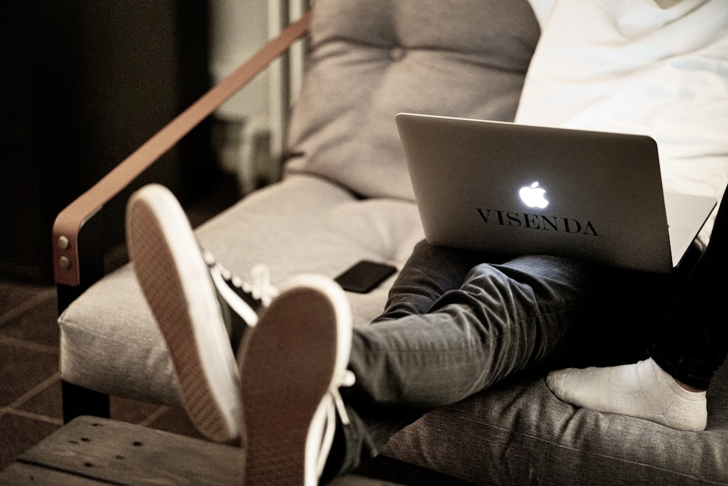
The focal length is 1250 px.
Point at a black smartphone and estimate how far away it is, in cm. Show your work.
Location: (365, 276)
Edge pixels: (338, 283), (395, 267)
Apparent span = √((395 − 338)² + (283 − 267)²) = 59 px
Physical span ≈ 9.0 cm
Distance from the camera = focal length × physical span ÷ apparent span = 1250 × 9.0 ÷ 59 = 190.7 cm
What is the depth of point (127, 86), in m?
2.537
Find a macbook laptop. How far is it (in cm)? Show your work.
Location: (547, 191)
Edge pixels: (407, 163), (702, 224)
Apparent span = √((702 − 407)² + (224 − 163)²) = 301 px
Physical span ≈ 37.4 cm
Distance from the camera = focal length × physical span ÷ apparent span = 1250 × 37.4 ÷ 301 = 155.3 cm
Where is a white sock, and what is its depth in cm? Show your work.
Location: (632, 393)
Edge pixels: (546, 377), (706, 408)
Apparent span = √((706 − 546)² + (408 − 377)²) = 163 px
Physical span ≈ 20.3 cm
Distance from the camera = focal length × physical span ÷ apparent span = 1250 × 20.3 ÷ 163 = 155.7 cm
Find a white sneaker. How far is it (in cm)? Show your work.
Location: (192, 309)
Edge pixels: (151, 184), (236, 438)
Apparent span = √((236 − 151)² + (438 − 184)²) = 268 px
Physical span ≈ 28.9 cm
Distance from the camera = focal length × physical span ÷ apparent span = 1250 × 28.9 ÷ 268 = 134.8 cm
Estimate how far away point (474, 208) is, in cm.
160.4
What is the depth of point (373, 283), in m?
1.869
